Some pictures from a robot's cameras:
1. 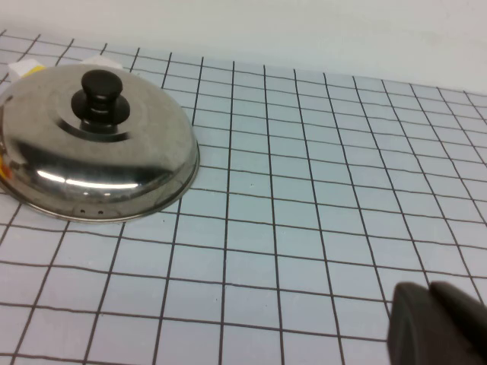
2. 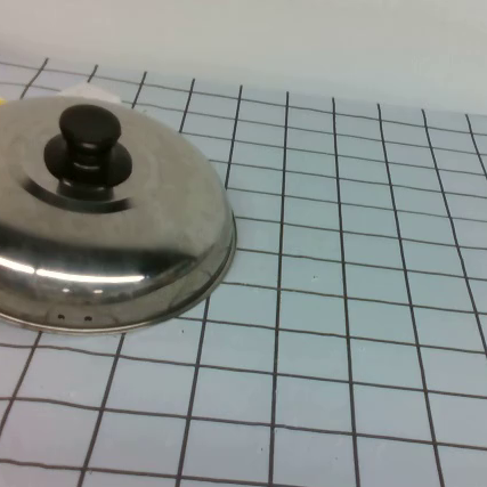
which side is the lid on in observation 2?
left
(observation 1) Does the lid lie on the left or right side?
left
